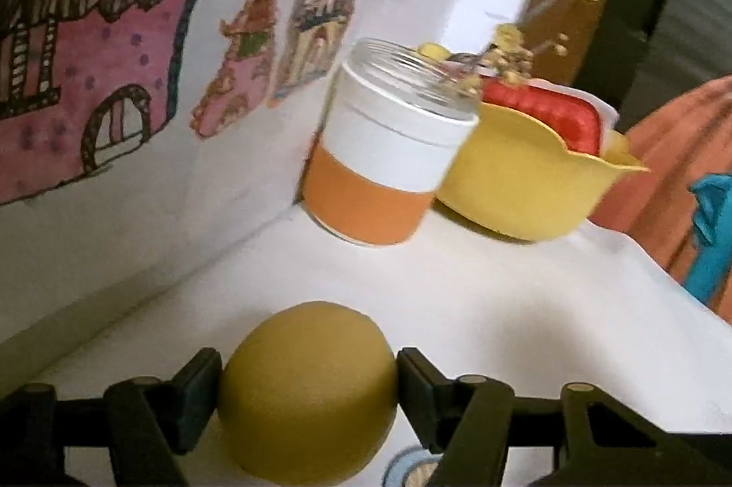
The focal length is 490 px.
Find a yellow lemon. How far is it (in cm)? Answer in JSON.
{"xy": [309, 386], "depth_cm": 12.4}
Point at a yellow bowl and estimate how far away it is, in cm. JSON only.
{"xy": [515, 179], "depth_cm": 31.0}
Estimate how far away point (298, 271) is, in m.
0.257
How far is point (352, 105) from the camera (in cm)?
25.9
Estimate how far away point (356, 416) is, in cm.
12.5
